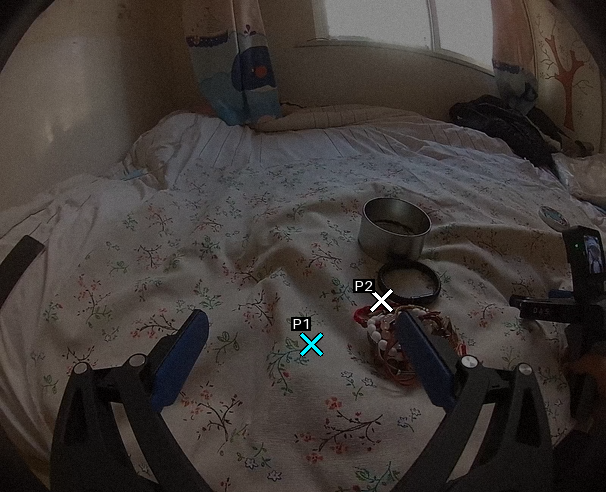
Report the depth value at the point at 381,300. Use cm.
Around 24.7 cm.
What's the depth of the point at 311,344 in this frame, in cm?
Around 18.8 cm.
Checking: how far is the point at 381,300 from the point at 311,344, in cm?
Around 10.4 cm.
